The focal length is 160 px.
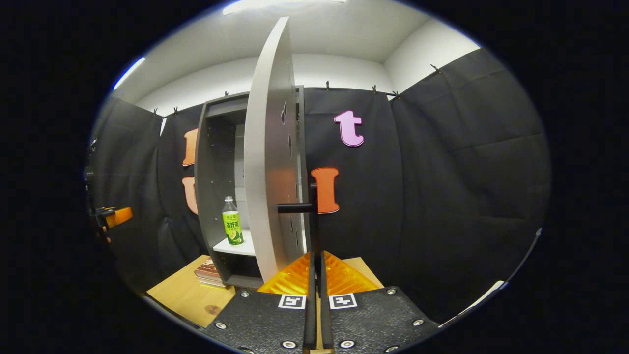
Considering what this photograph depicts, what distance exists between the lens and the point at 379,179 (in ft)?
3.405

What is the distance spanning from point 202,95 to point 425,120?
7.906 ft

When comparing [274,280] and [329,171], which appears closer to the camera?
[274,280]

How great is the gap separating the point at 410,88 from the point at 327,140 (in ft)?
2.794

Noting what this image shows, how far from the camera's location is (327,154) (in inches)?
40.82

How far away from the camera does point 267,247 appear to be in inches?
4.37

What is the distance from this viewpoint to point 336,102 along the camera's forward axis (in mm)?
1064

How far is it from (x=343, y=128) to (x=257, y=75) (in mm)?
1017

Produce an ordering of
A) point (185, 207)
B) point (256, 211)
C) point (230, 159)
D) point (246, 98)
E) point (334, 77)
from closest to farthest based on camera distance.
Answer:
point (256, 211), point (246, 98), point (230, 159), point (185, 207), point (334, 77)

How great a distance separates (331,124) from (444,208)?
3.170 ft

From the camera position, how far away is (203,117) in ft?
1.556

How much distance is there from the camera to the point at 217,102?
18.71 inches

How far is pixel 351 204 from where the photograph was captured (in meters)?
1.029

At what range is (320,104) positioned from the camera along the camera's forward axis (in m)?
1.052

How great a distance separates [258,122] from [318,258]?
13.8 cm

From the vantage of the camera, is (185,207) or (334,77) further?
(334,77)

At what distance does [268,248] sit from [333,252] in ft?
3.465

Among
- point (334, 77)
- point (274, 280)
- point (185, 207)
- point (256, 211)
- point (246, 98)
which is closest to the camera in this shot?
point (274, 280)

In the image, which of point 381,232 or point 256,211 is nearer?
point 256,211

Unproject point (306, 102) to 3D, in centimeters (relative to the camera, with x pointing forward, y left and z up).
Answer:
(104.5, 6.7, 66.0)

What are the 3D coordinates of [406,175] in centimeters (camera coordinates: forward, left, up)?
(103.0, -66.9, 4.1)

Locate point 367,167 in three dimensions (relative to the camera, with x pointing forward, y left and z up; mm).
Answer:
(1043, -361, 100)

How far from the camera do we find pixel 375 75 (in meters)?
1.681
